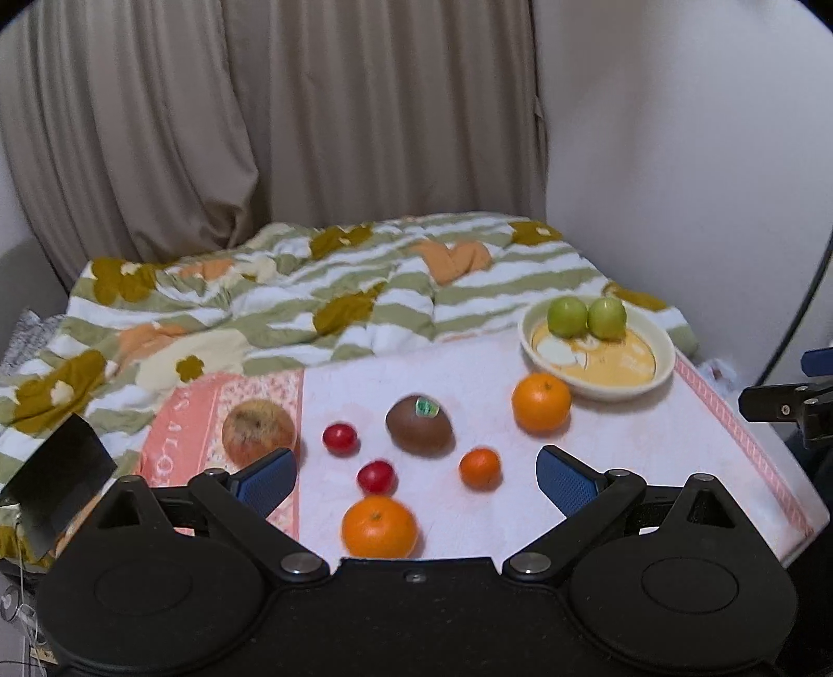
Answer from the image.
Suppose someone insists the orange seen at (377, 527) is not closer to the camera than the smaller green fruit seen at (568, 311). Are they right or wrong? wrong
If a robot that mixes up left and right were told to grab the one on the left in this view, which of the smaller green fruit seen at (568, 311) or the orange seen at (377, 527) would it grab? the smaller green fruit
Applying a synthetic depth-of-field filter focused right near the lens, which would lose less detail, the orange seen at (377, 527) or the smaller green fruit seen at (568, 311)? the orange
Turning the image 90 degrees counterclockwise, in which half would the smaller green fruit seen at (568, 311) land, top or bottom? top
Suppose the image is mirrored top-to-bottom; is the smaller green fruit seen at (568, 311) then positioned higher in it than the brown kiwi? no
